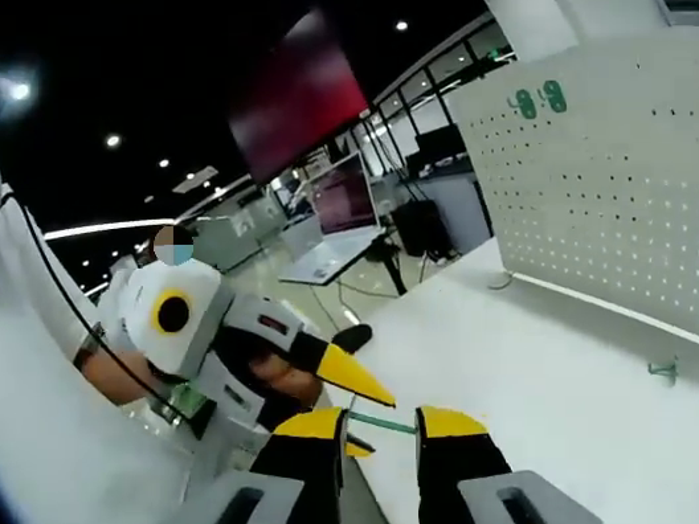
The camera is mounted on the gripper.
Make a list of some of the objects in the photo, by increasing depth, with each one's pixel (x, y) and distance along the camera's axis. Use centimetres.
large display screen: [309, 87], 58.2 cm
laptop: [342, 195], 86.7 cm
large display screen: [342, 197], 87.1 cm

